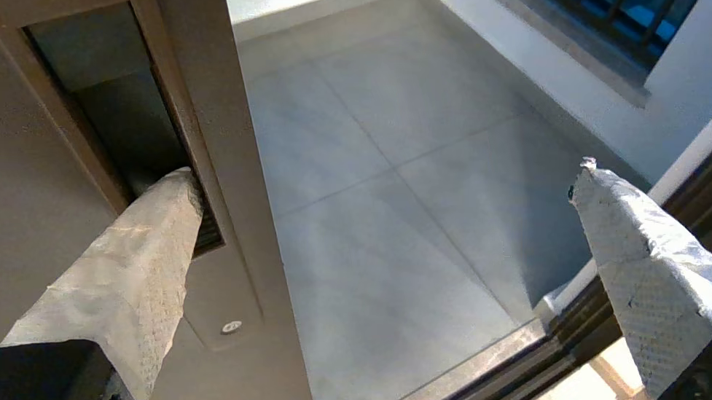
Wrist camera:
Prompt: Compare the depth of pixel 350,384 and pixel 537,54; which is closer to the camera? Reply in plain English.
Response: Pixel 350,384 is nearer the lens.

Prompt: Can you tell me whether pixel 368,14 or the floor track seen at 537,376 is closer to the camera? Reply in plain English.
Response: The floor track seen at 537,376.

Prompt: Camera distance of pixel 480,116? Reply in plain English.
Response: Its depth is about 1.55 m.

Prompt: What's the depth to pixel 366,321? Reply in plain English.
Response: It's 1.16 m away.

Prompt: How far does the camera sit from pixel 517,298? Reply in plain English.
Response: Somewhere near 1.20 m.

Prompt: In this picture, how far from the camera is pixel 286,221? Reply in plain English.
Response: Looks like 1.31 m.

